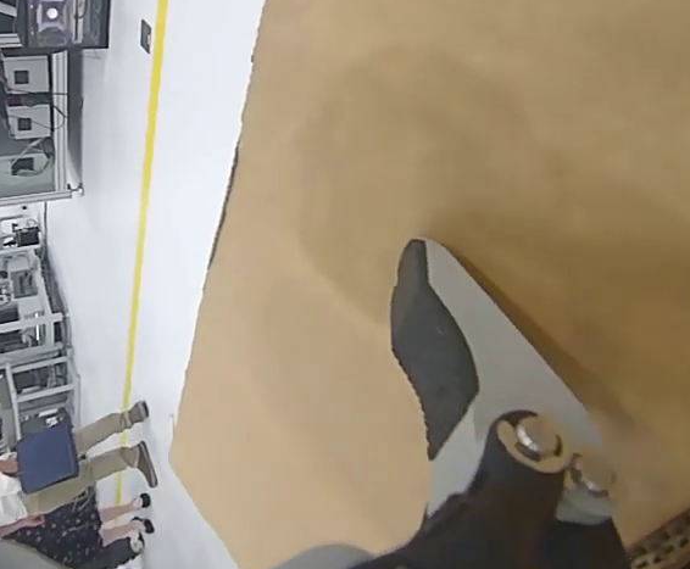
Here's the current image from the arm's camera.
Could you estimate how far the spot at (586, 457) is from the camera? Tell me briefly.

Maybe 0.09 meters.

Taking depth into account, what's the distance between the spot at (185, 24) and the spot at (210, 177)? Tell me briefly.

Roughly 0.54 meters.

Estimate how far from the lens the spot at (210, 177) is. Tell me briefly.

1.96 meters from the camera.

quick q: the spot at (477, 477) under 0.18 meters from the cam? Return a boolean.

true

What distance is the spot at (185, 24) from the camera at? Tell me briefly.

It's roughly 1.88 meters from the lens.

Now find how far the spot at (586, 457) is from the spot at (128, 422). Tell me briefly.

Looks like 3.56 meters.

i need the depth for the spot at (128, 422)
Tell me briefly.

Somewhere near 3.33 meters.

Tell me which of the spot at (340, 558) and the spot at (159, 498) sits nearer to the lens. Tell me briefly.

That's the spot at (340, 558).

